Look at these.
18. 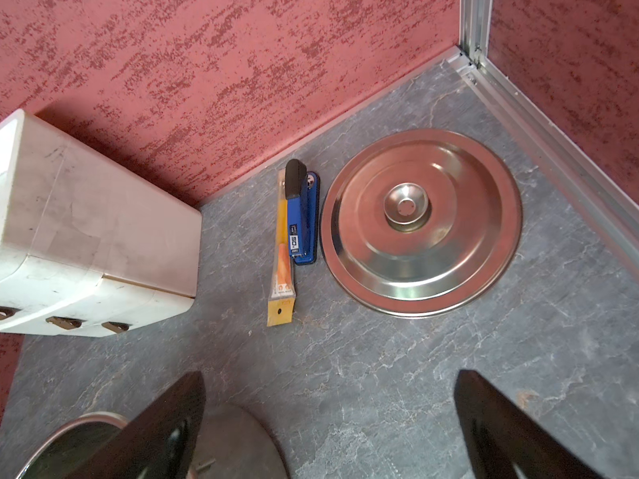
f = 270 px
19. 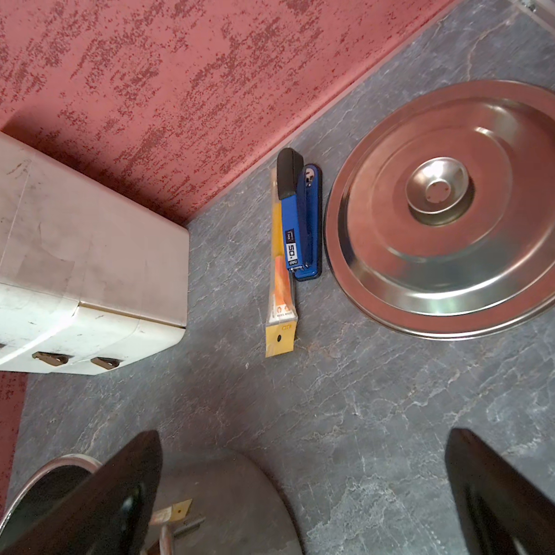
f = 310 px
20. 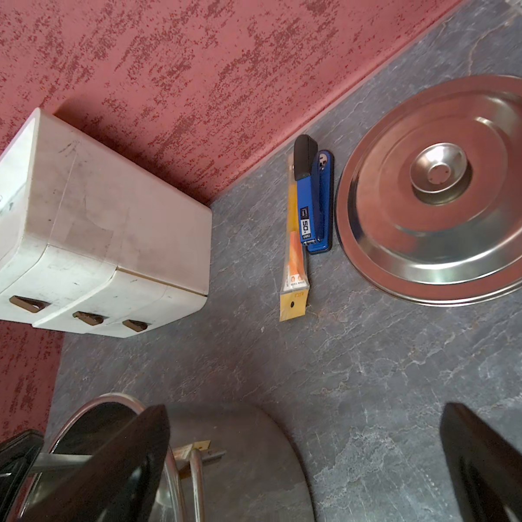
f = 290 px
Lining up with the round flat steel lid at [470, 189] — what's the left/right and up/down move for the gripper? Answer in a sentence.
Move 6.8 in right and 0.4 in up.
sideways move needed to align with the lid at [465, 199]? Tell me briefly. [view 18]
6.9 in right, more or less.
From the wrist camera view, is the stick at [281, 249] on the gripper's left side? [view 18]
Yes
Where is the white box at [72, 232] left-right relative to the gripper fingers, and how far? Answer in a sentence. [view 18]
It comes to 12.6 in left.
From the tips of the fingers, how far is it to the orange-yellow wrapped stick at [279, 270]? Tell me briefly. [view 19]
About 11.8 in from the orange-yellow wrapped stick at [279, 270].
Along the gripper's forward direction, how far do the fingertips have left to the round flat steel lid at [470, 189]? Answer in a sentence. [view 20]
It's 9.3 in.
